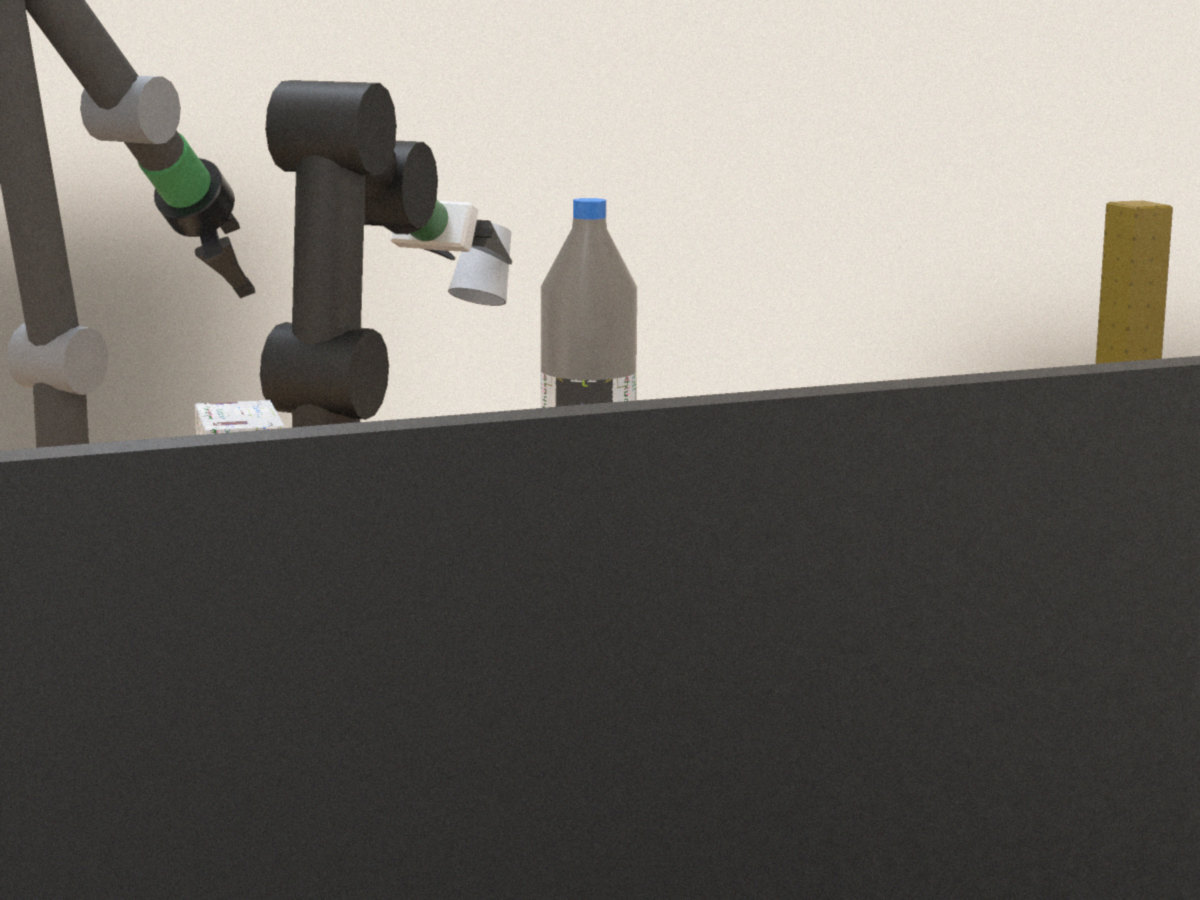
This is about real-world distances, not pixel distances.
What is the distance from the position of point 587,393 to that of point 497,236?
595mm

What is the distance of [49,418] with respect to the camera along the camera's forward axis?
1934mm

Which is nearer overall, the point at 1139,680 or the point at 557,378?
the point at 1139,680

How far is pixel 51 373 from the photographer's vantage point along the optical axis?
1.91 m

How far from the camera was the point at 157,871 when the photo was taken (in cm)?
88.4

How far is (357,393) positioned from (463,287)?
15.79 inches

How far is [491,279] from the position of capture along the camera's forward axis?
2.43m

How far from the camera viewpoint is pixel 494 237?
2.36m

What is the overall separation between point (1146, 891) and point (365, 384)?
3.771 ft

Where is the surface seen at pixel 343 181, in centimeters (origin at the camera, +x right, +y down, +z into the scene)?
(-25.8, -27.0, 204.2)

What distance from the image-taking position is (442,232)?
2.32 m

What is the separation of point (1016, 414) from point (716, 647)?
19.1 cm

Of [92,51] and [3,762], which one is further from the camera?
[92,51]

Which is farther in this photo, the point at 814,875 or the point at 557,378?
the point at 557,378

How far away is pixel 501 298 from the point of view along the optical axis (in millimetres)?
2445

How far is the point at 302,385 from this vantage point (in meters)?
2.06

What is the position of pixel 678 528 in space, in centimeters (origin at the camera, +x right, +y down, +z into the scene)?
(3.6, 3.6, 94.6)

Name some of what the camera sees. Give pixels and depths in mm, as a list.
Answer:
- cup (482,275): 2430 mm
